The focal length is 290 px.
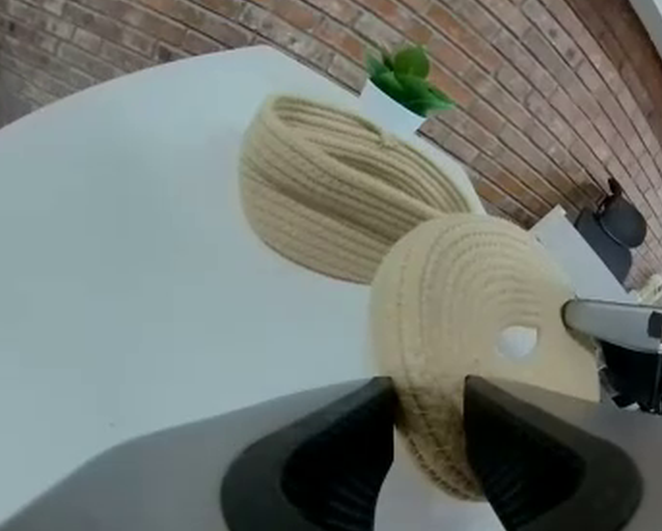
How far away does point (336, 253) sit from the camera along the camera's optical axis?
0.218 meters

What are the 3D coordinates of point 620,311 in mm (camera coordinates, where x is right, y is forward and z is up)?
(199, 141, -41)

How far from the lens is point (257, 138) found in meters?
0.185

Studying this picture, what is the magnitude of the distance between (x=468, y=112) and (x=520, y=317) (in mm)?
713

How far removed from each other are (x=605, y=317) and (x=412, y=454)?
0.175 meters

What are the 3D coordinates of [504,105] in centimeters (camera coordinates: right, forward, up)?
(45.3, 62.1, 44.3)

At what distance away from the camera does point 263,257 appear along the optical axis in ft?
0.729

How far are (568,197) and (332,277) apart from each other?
3.376 ft

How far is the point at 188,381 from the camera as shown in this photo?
0.490 ft

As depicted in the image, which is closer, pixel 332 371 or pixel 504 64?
pixel 332 371

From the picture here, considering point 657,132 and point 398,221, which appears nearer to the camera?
point 398,221

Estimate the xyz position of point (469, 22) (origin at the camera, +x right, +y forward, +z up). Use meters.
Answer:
(0.293, 0.499, 0.587)

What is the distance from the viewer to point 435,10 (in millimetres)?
499

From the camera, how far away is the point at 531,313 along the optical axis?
6.39 inches

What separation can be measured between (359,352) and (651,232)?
5.306ft

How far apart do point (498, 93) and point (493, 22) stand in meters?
0.192

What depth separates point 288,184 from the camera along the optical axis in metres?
0.190

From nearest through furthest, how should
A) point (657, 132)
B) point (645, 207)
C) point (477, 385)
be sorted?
point (477, 385) < point (657, 132) < point (645, 207)

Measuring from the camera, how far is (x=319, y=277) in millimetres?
231

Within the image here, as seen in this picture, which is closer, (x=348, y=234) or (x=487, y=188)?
(x=348, y=234)

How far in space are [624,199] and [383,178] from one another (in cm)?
96.4

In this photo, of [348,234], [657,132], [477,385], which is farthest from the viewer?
[657,132]

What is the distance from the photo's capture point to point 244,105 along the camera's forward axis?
36.0 cm
